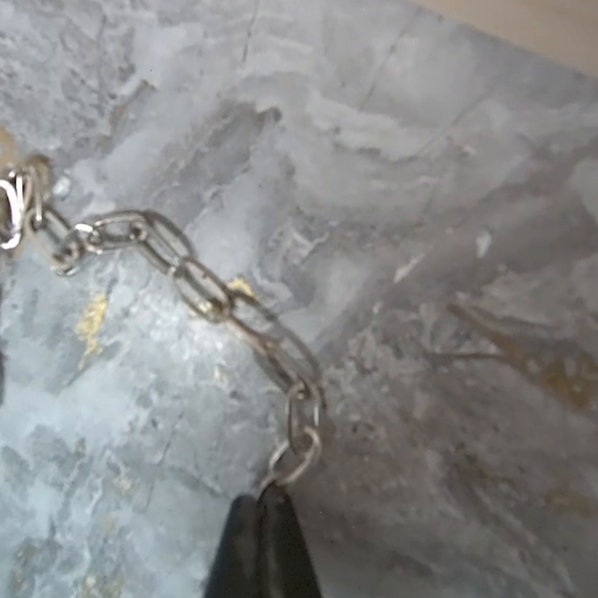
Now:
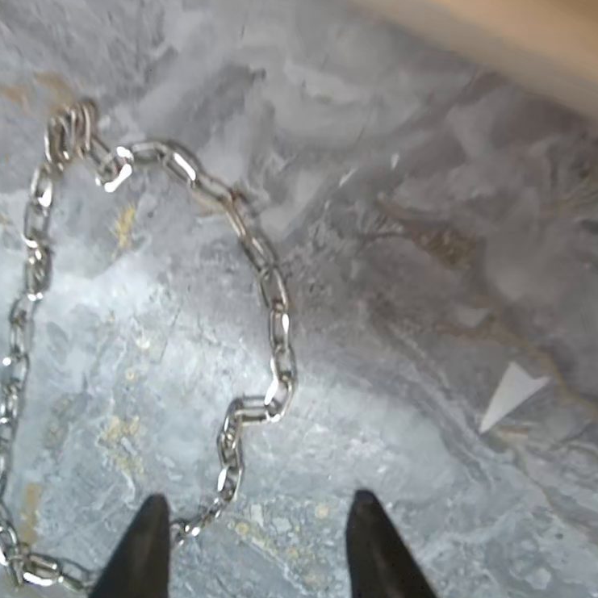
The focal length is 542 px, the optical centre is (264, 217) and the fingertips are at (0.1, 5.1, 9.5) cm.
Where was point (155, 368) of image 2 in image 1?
[140, 518]
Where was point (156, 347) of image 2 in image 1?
[140, 490]
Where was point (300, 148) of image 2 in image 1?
[335, 224]
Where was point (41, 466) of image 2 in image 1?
out of view
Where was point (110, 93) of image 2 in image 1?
[67, 146]
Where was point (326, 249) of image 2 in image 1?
[376, 374]
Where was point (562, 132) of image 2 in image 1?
out of view
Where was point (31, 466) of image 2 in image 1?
out of view
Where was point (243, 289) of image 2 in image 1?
[255, 421]
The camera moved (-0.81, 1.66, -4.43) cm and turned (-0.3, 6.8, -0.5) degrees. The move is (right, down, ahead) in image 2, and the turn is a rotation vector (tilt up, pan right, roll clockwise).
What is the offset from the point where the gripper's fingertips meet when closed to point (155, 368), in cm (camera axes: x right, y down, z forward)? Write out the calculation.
In image 1: (140, 518)
Lens distortion: small
With the camera's turn undone = (140, 518) rotated by (0.3, -6.8, 0.5) degrees = (68, 523)
Disparity in y = 523 − 368 = 155 px
Pixels from centre = 523 − 217 = 306 px
Depth = (focal length × move down − pixels from centre × move ahead) ÷ disparity = (542 × 1.66 − 306 × (-4.43)) ÷ 155 = (899.72 − (-1355.58)) ÷ 155 = 2255.3 ÷ 155 = 14.6 cm
Right of the camera ≈ -2.9 cm
Down from the camera ≈ 3.8 cm
From the fingertips = (right, down, depth) − fingertips = (-2.9, 3.8, 14.6) − (0.1, 5.1, 9.5) = (-3.0, -1.3, 5.1) cm
Between the fingers? no
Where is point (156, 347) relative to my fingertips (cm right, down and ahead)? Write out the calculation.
In image 1: (140, 490)
Lens distortion: small
With the camera's turn undone = (140, 490) rotated by (0.3, -6.8, 0.5) degrees = (68, 495)
Disparity in y = 495 − 347 = 148 px
Pixels from centre = 495 − 217 = 278 px
Depth = (focal length × move down − pixels from centre × move ahead) ÷ disparity = (542 × 1.66 − 278 × (-4.43)) ÷ 148 = (899.72 − (-1231.54)) ÷ 148 = 2131.26 ÷ 148 = 14.4 cm
Right of the camera ≈ -2.9 cm
Down from the camera ≈ 3.2 cm
From the fingertips = (right, down, depth) − fingertips = (-2.9, 3.2, 14.4) − (0.1, 5.1, 9.5) = (-3.0, -1.9, 4.9) cm
Between the fingers? no
